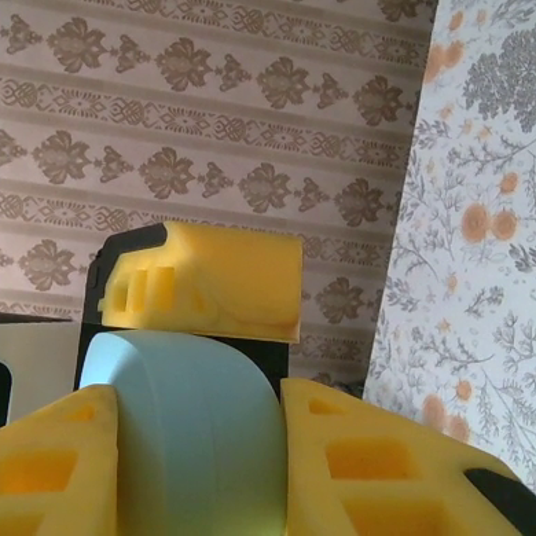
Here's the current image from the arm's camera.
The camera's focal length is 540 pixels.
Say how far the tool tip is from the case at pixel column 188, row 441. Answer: about 0.018 m
